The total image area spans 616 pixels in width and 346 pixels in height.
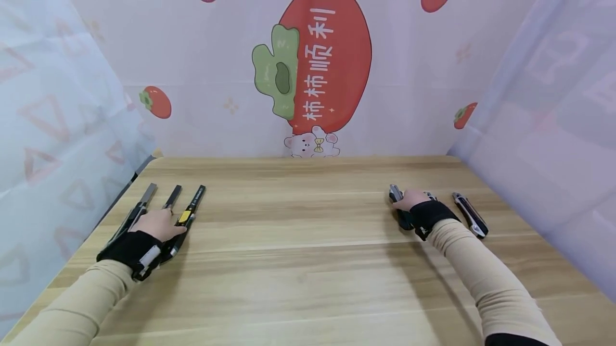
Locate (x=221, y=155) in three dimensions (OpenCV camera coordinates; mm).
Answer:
(-282, -59, 696)

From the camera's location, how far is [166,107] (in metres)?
0.581

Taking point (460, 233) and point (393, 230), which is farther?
point (393, 230)

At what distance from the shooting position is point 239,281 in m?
0.402

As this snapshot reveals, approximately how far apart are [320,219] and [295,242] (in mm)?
96

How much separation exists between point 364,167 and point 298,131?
238 millimetres

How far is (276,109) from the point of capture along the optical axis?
611 mm

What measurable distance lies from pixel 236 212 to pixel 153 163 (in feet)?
1.096

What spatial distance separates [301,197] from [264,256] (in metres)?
0.201

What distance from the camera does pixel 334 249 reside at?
1.539 ft

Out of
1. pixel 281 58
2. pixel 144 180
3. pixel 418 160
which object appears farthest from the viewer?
pixel 418 160

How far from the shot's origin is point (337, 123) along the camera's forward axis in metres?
0.669

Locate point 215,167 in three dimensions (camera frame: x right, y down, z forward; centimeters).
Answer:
(-29.1, -1.6, 67.1)

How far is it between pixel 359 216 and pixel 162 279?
0.417m

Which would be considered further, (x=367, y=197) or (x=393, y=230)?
(x=367, y=197)

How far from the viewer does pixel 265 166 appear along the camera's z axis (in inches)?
27.62

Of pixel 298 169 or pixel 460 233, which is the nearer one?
pixel 460 233

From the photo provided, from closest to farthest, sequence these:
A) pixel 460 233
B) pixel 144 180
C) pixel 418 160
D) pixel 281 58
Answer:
1. pixel 460 233
2. pixel 281 58
3. pixel 144 180
4. pixel 418 160

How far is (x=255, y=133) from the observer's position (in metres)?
0.655

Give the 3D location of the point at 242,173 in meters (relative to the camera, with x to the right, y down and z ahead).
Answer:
(-0.208, 0.001, 0.664)

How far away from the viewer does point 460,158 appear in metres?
0.749

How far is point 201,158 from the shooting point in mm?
698

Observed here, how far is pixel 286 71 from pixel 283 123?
15.3 centimetres
